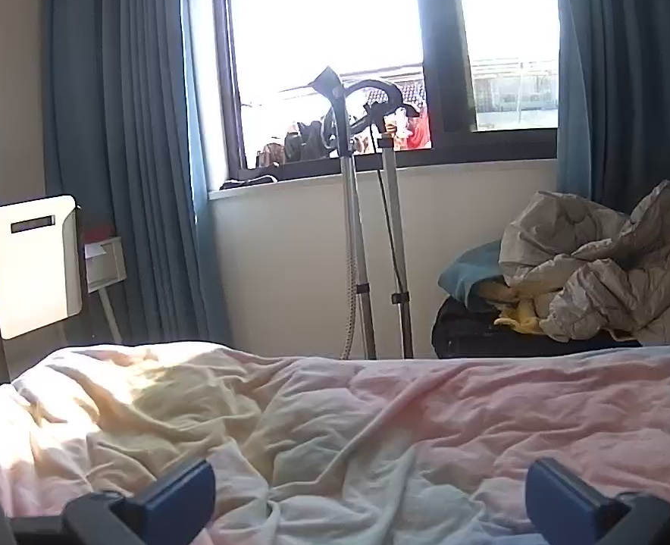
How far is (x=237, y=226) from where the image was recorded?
1965 millimetres

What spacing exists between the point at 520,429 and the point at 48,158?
6.896 ft

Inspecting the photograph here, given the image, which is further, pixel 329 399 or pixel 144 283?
pixel 144 283

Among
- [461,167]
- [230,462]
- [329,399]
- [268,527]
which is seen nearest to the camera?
[268,527]

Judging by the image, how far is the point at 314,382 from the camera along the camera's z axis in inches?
22.94

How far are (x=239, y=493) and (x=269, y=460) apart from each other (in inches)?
2.33

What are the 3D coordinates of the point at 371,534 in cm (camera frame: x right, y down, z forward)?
(2.3, 17.3, 34.7)

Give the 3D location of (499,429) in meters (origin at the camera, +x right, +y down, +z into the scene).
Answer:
(0.151, 0.143, 0.492)

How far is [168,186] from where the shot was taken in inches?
75.16

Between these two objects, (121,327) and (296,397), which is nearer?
(296,397)

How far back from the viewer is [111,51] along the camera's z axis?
189.6 cm

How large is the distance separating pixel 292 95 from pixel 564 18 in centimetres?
101.8

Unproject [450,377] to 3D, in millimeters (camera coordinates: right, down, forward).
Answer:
(123, 111, 588)

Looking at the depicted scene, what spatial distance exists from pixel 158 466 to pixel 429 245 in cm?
143.1

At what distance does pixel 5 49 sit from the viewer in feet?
5.853

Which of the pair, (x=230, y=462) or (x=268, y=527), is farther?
(x=230, y=462)

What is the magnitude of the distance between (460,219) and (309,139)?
2.202ft

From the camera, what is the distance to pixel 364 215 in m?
1.779

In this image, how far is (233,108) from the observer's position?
6.787 ft

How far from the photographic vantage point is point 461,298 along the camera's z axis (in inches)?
59.06

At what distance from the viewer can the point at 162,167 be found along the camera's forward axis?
6.252 feet

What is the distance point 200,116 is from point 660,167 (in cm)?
153.1

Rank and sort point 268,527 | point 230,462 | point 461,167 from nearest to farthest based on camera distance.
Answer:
1. point 268,527
2. point 230,462
3. point 461,167
